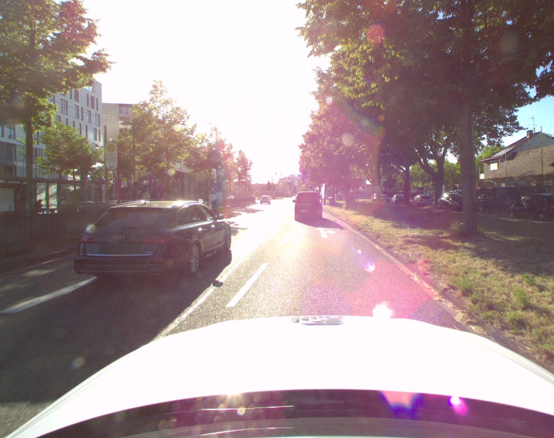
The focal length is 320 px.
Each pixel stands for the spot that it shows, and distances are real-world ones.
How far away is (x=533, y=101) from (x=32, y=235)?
12404mm

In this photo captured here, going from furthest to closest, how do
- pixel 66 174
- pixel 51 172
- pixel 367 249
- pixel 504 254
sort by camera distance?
pixel 66 174
pixel 51 172
pixel 367 249
pixel 504 254

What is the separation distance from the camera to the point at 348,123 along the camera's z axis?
16.5 m

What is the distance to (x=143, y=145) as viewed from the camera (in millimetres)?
18569

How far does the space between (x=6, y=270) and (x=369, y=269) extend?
7508 millimetres

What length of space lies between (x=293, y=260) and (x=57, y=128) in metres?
8.72

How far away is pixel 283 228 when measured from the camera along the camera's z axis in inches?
628

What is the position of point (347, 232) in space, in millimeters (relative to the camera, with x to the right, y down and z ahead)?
(3203, 581, 14096)

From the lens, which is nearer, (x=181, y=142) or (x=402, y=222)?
(x=402, y=222)

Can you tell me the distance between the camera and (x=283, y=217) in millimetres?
23394

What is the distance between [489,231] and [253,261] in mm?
8116

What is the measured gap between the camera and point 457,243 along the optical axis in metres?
8.39

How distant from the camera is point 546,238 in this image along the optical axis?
8116mm

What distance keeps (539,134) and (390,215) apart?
3972cm

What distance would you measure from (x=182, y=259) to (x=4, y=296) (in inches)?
108

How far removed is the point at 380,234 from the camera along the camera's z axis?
11.2 m

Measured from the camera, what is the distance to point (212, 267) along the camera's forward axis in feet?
24.6

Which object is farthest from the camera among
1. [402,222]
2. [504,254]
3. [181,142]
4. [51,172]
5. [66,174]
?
[66,174]

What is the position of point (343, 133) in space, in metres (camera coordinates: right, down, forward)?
(3.76, -4.66, 17.26)

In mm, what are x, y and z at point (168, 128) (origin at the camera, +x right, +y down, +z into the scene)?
(-5869, -4962, 18334)

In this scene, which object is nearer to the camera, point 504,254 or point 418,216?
point 504,254

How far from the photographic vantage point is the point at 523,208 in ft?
52.8

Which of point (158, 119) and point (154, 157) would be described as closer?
point (158, 119)
